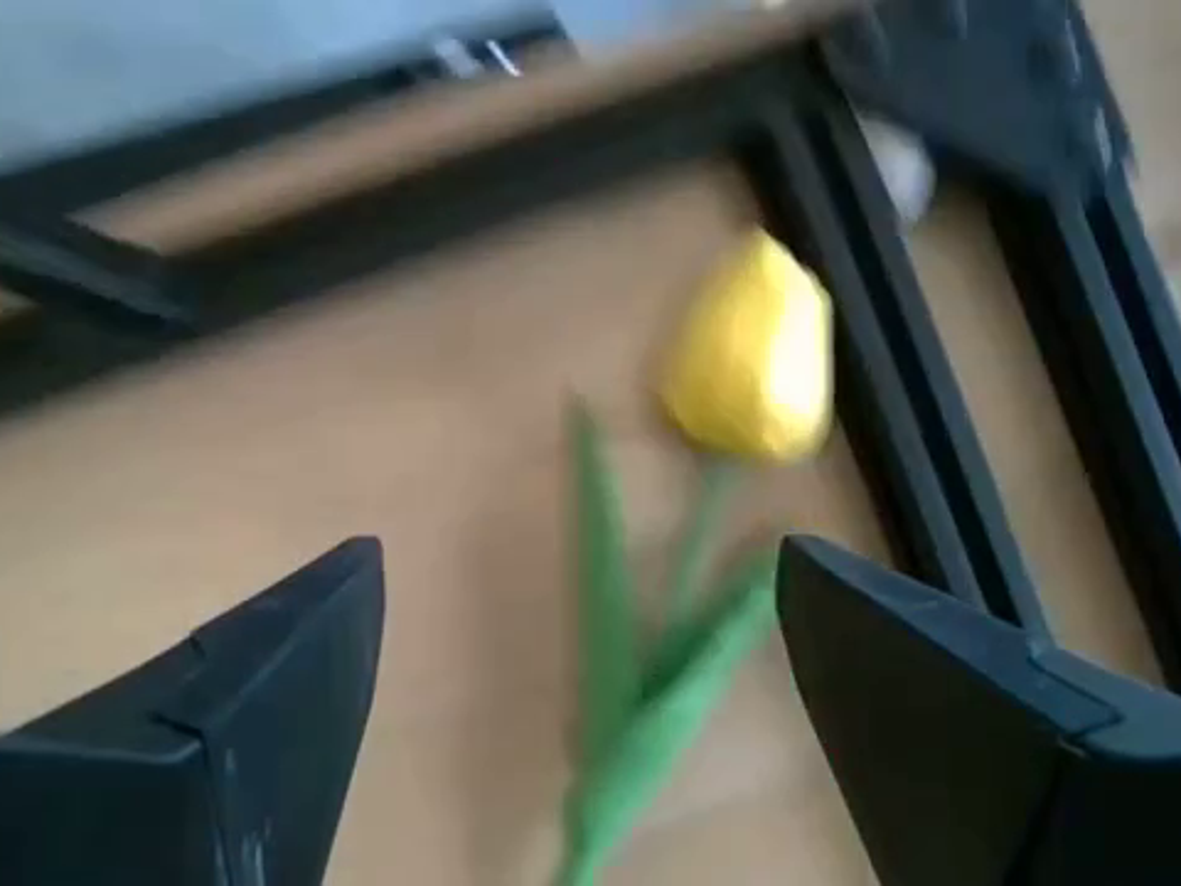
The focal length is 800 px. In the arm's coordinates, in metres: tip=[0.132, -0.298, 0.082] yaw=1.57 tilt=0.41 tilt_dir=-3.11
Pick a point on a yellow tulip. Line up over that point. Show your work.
Yellow tulip: pixel (746, 385)
Going straight down, the gripper lands at: (558, 532)
Error right in the image ≈ 0.044 m
Error up in the image ≈ 0.036 m
Image right, in the arm's axes = (cos(yaw), sin(yaw)) = (cos(1.57), sin(1.57)) = (0.001, 1.000)
Image up, in the arm's axes = (-sin(yaw), cos(yaw)) = (-1.000, 0.001)
Move = error right * image right + error up * image up = 0.044 * (0.001, 1.000) + 0.036 * (-1.000, 0.001) = (-0.036, 0.044) m
Target = tip + move = (0.132, -0.298) + (-0.036, 0.044) = (0.096, -0.254) m
Distance to move = sqrt((-0.036)^2 + 0.044^2) = 0.057 m
Lined up before moving (within 0.02 m)? 0.057 >= 0.02, so no
